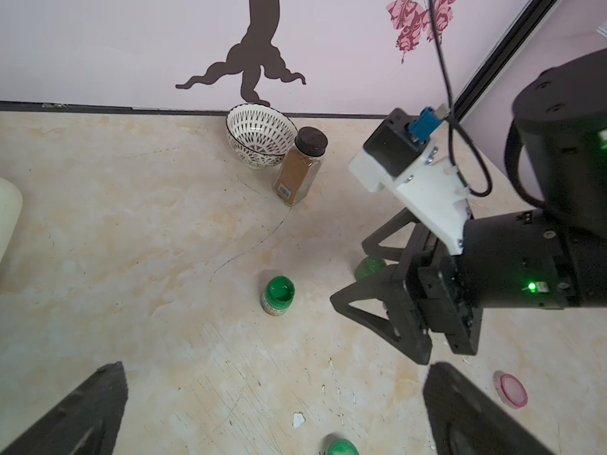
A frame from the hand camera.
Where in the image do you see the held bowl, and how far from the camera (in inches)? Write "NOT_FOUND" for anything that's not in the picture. NOT_FOUND
Give me the difference in range between the patterned bowl located at column 259, row 136 and point column 65, row 247, the first being farther. Answer in a sentence. Write "NOT_FOUND" for anything that's not in the picture. Compared with point column 65, row 247, the patterned bowl located at column 259, row 136 is farther from the lens by 7.4 inches.
